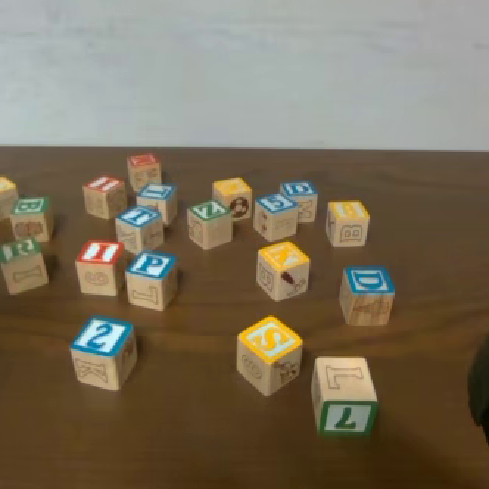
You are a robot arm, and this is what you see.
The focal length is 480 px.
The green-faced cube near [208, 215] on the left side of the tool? yep
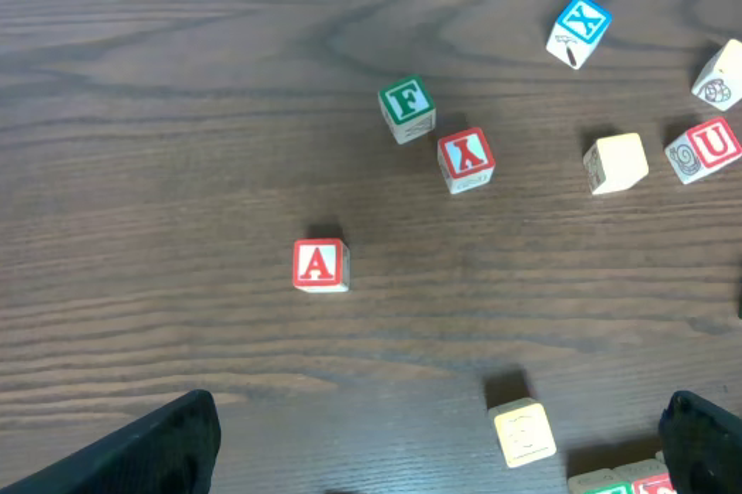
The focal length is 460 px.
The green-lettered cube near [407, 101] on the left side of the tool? yep
